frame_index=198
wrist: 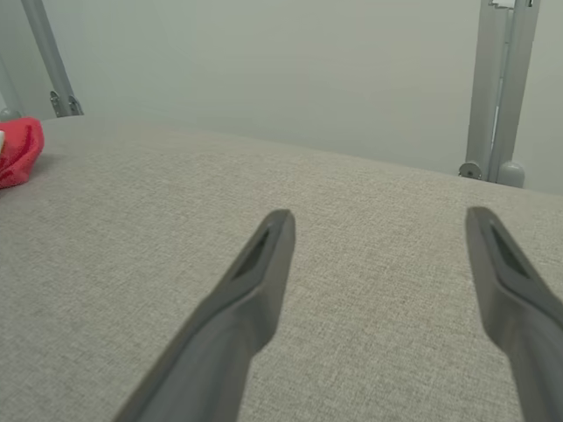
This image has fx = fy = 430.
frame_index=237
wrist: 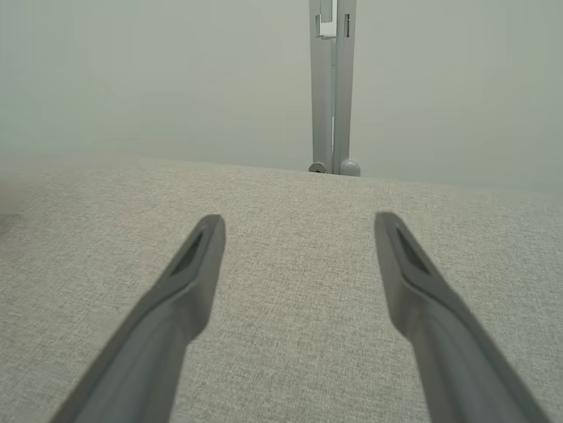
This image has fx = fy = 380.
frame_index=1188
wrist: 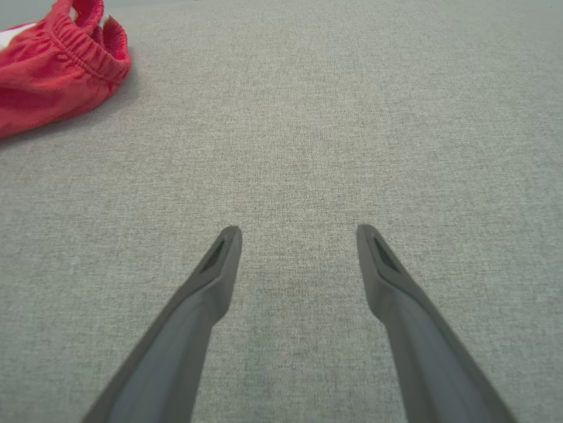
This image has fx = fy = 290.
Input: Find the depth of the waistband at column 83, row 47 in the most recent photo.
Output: Around 172 millimeters
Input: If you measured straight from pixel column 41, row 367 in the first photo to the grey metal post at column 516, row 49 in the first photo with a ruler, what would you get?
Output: Around 557 millimeters
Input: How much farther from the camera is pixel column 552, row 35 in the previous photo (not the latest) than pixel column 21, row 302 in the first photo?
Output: 229 millimeters
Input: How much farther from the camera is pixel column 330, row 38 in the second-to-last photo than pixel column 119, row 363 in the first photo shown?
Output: 356 millimeters
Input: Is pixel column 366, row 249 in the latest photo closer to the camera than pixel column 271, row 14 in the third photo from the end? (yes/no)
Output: Yes
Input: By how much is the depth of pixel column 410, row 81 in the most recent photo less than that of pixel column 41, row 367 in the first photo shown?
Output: 35 millimeters
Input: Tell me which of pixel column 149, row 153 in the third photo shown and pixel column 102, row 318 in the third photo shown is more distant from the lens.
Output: Pixel column 149, row 153 in the third photo shown
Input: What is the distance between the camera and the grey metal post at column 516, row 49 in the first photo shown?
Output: Around 489 millimeters
